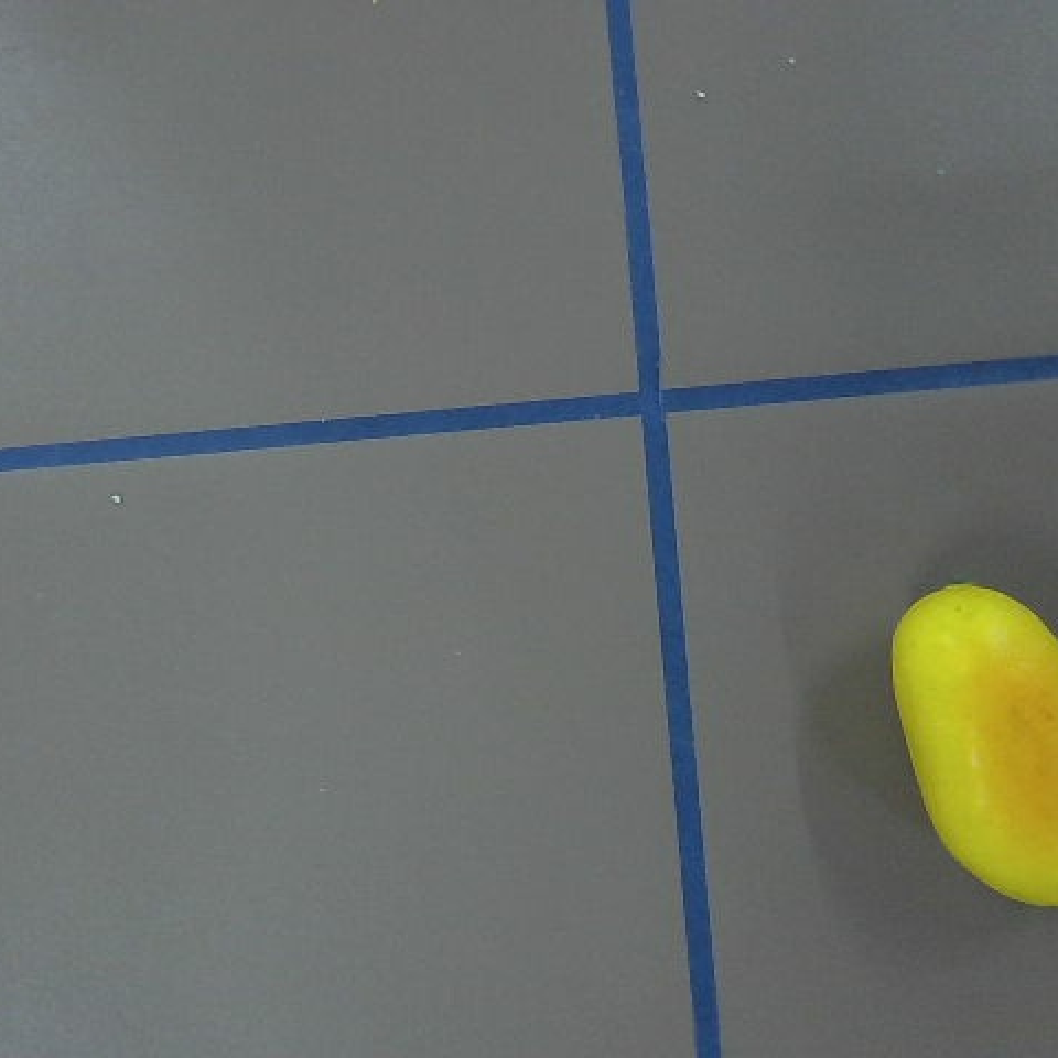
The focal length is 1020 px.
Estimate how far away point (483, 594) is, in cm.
42.5
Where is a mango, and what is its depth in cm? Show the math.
Position in the image: (1003, 743)
Edges: (964, 584), (1042, 905)
Span in the image = √((1042 − 964)² + (905 − 584)²) = 330 px
Real span ≈ 11.5 cm
Distance = focal length × real span / span in the image = 1020 × 11.5 / 330 = 35.5 cm
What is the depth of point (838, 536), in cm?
41.3
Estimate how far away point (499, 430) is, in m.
0.426
